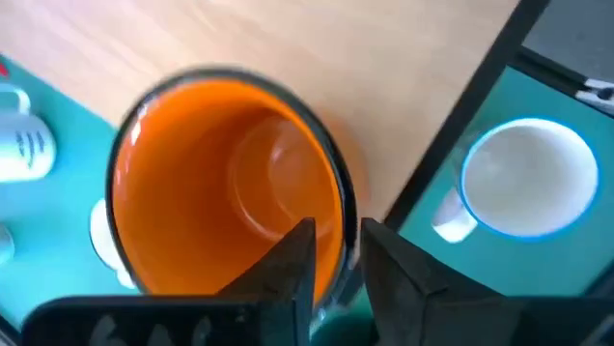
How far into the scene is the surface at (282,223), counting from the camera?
roughly 17.4 centimetres

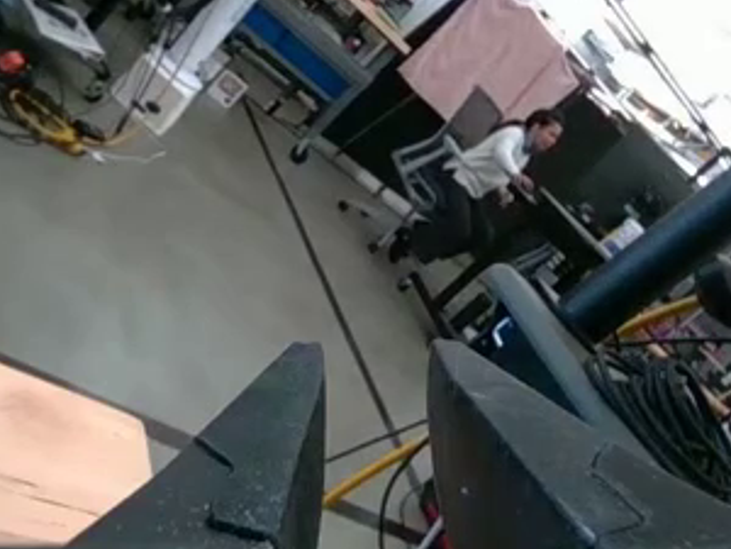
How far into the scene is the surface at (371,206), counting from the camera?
roughly 507.8 centimetres

